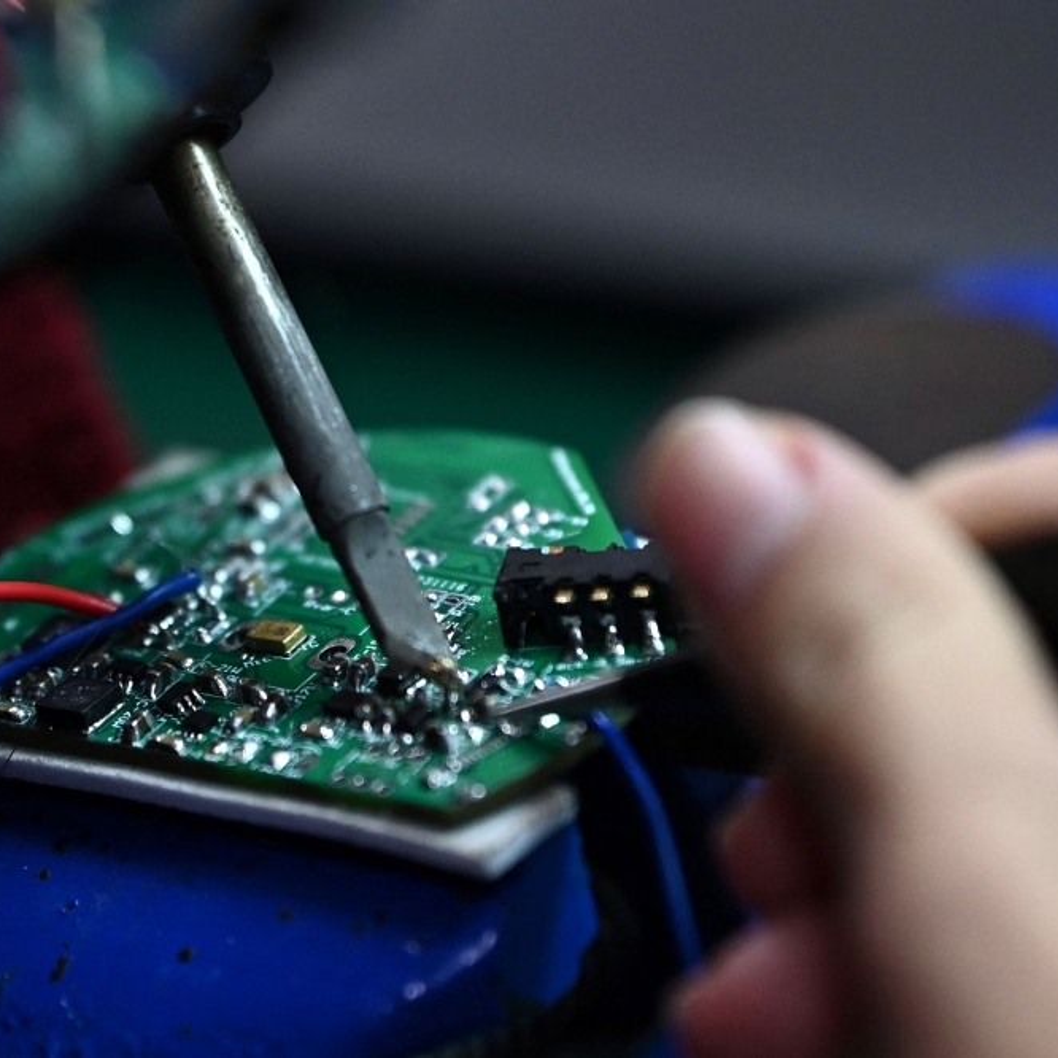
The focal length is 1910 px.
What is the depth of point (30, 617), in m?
0.155
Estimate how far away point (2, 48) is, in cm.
14.0
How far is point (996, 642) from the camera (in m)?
0.099
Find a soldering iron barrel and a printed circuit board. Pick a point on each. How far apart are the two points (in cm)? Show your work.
Soldering iron barrel: at (302, 404), depth ≈ 13.7 cm
Printed circuit board: at (304, 629), depth ≈ 14.5 cm
Difference in the image plane ≈ 1.7 cm
Depth difference = 14.5 - 13.7 = 0.8 cm
Straight-line distance = sqrt(difference in the image plane^2 + depth difference^2) = sqrt(1.7^2 + 0.8^2) = 1.9 cm
